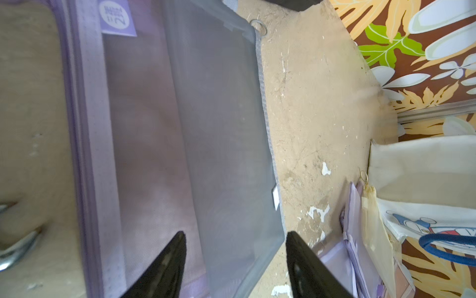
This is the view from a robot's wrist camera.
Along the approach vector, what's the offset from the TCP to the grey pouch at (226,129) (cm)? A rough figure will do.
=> About 9 centimetres
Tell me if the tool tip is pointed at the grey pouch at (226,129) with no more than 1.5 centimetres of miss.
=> No
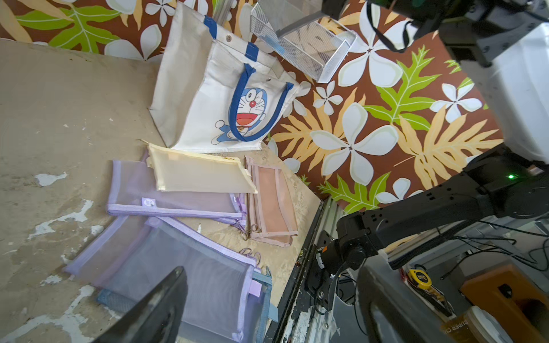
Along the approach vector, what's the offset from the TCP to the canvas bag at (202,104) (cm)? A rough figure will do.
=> About 34 centimetres
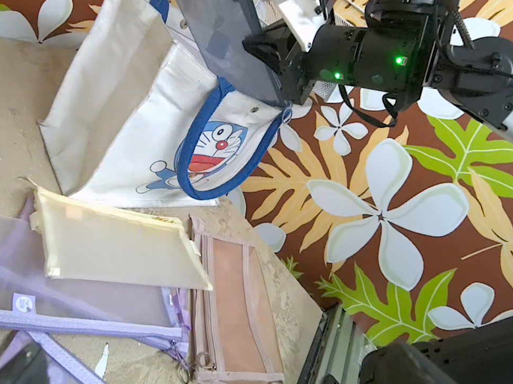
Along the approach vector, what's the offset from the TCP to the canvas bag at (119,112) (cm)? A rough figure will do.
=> About 35 centimetres
